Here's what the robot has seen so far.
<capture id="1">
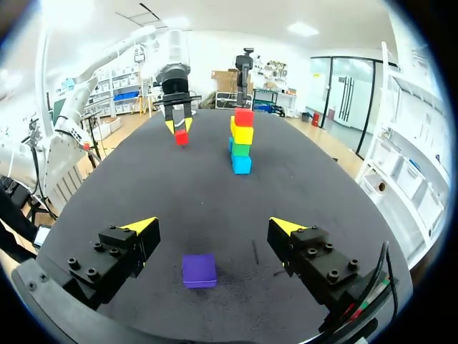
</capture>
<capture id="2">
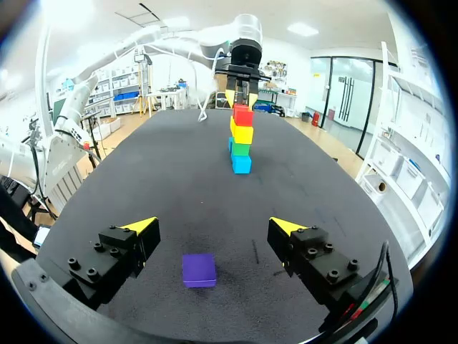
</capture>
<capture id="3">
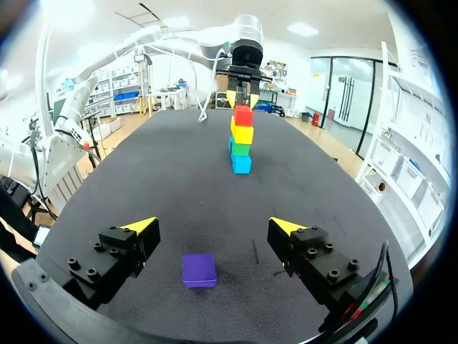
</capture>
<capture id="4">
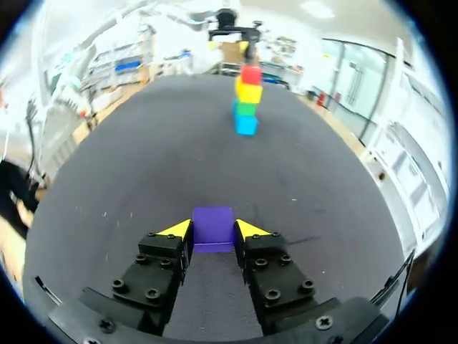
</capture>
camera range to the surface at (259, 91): 22.8 centimeters
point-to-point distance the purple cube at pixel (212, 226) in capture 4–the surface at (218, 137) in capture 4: 18.4 centimeters
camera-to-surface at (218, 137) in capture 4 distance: 26.1 centimeters
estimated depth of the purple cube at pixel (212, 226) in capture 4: 10.3 centimeters
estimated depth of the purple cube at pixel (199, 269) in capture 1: 11.4 centimeters
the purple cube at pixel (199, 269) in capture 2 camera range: 11.3 centimeters
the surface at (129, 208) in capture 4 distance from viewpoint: 14.6 centimeters
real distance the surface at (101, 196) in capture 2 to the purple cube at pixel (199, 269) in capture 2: 22.6 centimeters
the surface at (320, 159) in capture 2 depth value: 38.0 centimeters
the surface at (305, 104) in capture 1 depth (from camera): 419.1 centimeters
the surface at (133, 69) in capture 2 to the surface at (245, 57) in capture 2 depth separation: 292.6 centimeters
